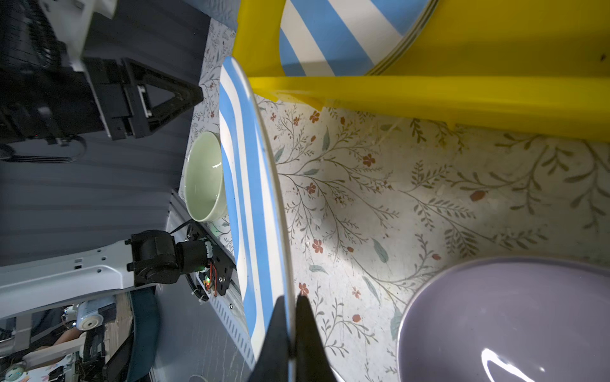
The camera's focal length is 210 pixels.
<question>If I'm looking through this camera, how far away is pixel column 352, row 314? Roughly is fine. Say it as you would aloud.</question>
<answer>Twenty-five centimetres</answer>
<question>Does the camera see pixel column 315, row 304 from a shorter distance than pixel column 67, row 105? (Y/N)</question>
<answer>N</answer>
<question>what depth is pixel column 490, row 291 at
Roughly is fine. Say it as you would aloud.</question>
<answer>Seventeen centimetres</answer>
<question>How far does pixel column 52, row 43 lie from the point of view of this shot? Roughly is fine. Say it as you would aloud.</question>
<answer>Eighteen centimetres</answer>
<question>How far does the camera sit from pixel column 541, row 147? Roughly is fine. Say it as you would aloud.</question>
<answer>Sixteen centimetres</answer>
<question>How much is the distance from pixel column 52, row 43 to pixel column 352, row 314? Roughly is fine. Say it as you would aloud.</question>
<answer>Thirty-seven centimetres</answer>
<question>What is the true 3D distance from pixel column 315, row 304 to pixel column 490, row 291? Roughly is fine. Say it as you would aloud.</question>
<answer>Eighteen centimetres</answer>
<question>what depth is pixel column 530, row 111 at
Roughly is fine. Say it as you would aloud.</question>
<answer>Ten centimetres</answer>
